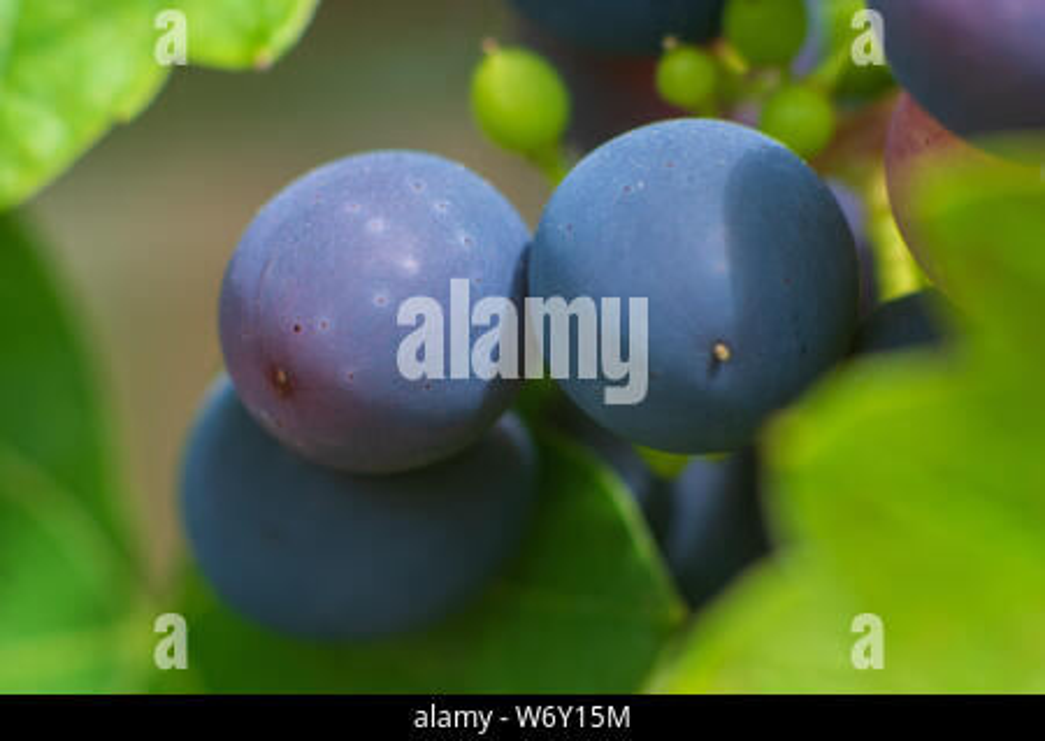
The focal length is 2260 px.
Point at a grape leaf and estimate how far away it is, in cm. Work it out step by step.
Location: (493, 639)
Endpoints: (159, 686), (665, 574)
Span in pixels = sqrt((665 - 159)^2 + (686 - 574)^2) = 518 px
True span: about 2.7 cm
Depth = focal length * true span / span in pixels = 2260 * 2.7 / 518 = 11.8 cm
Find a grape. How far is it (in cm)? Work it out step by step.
Location: (349, 528)
Endpoints: (186, 519), (521, 537)
Span in pixels = sqrt((521 - 186)^2 + (537 - 519)^2) = 335 px
True span: about 1.7 cm
Depth = focal length * true span / span in pixels = 2260 * 1.7 / 335 = 11.5 cm
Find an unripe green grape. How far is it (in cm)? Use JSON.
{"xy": [521, 101], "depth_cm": 10.7}
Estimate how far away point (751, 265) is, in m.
0.093
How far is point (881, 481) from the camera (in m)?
0.070
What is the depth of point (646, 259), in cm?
9.4
